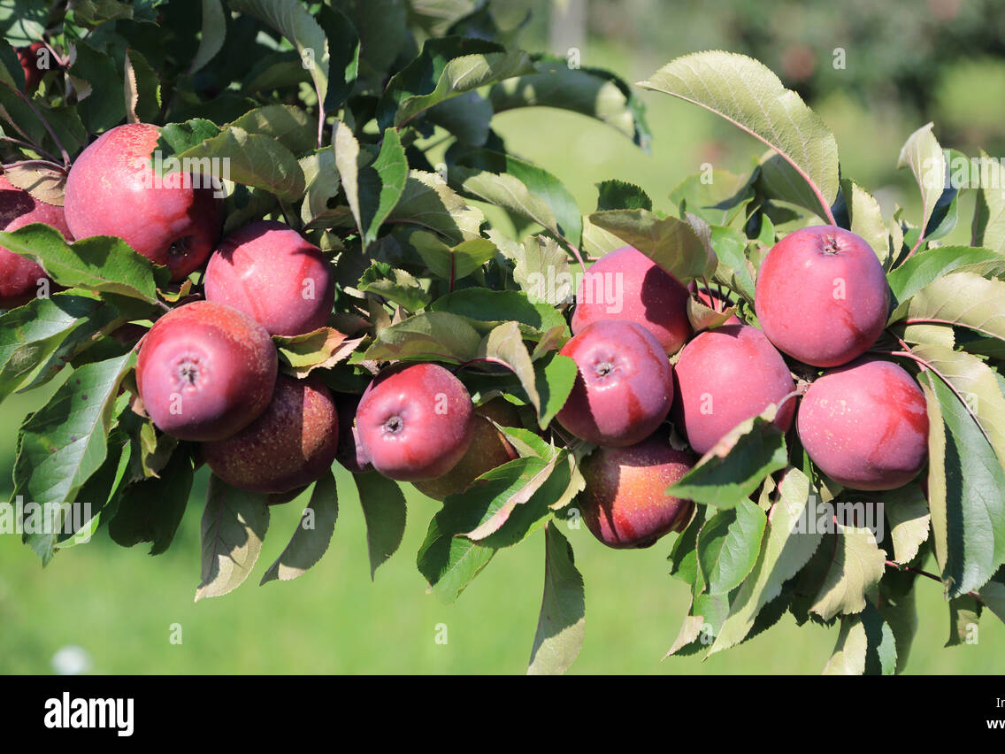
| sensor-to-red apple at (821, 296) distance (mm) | 748 |
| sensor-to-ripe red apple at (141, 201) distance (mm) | 746 |
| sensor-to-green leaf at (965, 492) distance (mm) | 748 |
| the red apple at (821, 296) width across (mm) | 72 |
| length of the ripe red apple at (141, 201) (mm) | 83 |
